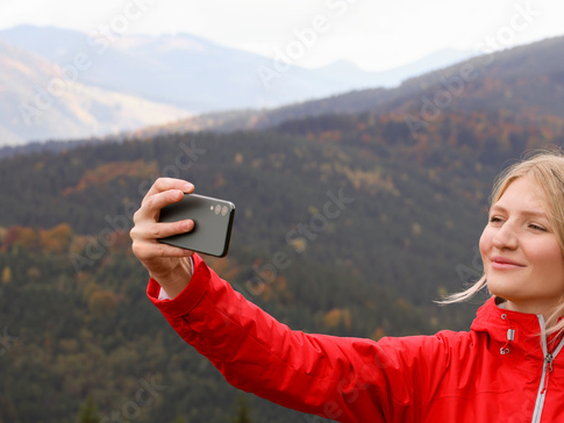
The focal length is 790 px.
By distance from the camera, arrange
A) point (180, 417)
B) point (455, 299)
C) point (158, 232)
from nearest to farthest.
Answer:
point (158, 232) < point (455, 299) < point (180, 417)

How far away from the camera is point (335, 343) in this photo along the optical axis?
2.40 metres

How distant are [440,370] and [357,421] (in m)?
0.31

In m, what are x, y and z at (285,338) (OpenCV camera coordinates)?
(0.01, 0.38, 2.32)

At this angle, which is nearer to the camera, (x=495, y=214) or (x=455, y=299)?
(x=495, y=214)

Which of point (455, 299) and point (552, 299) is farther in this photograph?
point (455, 299)

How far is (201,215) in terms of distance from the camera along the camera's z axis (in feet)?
7.44

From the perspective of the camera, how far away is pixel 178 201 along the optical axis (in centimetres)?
231

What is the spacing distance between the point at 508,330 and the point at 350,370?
51 cm

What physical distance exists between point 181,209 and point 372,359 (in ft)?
2.45

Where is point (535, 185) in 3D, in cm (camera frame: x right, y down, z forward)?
(83, -9, 250)

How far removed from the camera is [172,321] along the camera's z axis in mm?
2337

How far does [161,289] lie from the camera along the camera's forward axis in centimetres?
236

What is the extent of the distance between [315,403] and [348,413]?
0.42ft

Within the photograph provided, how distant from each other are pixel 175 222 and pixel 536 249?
111 cm

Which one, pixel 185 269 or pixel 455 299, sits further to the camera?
pixel 455 299

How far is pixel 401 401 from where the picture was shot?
2.45 metres

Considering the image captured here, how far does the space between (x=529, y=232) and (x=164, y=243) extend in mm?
1133

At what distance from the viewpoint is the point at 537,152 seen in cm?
288

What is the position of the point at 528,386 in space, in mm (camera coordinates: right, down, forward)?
(756, 539, 2329)

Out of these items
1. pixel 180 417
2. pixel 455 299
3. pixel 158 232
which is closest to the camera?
pixel 158 232

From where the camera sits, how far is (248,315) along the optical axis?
7.59ft

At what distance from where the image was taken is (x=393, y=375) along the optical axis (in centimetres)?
244
